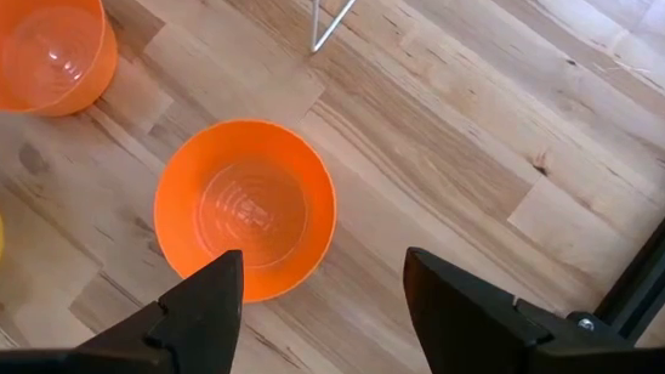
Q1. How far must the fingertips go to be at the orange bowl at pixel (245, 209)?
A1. roughly 7.7 in

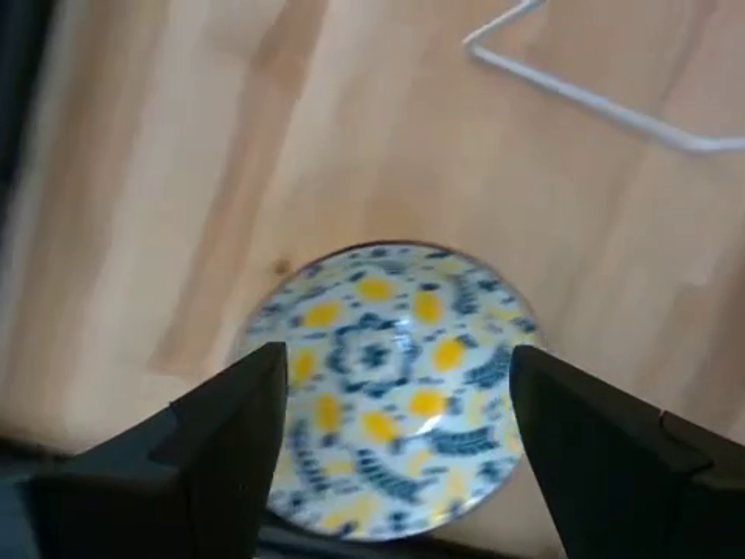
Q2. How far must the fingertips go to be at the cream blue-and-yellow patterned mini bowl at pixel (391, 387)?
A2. roughly 4.9 in

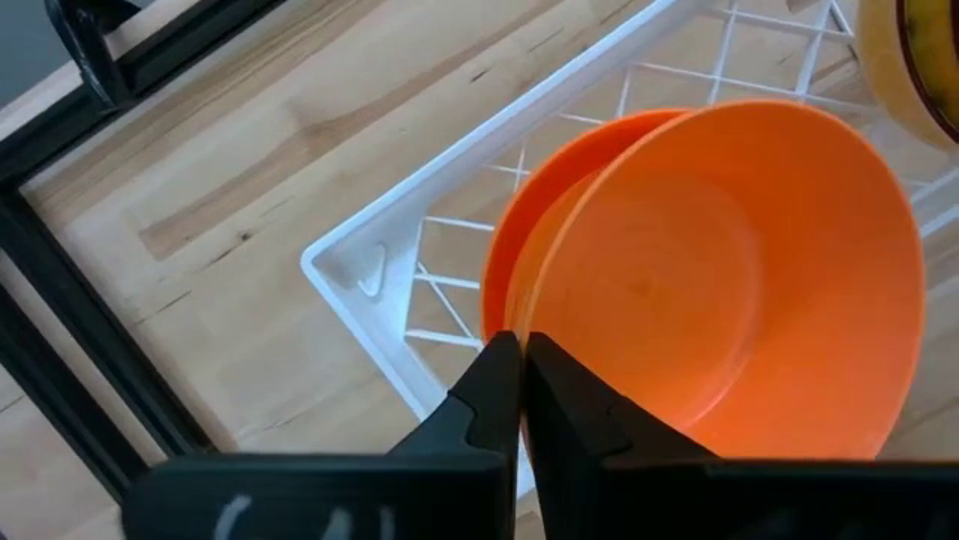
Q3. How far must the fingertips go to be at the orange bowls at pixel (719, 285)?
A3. roughly 3.2 in

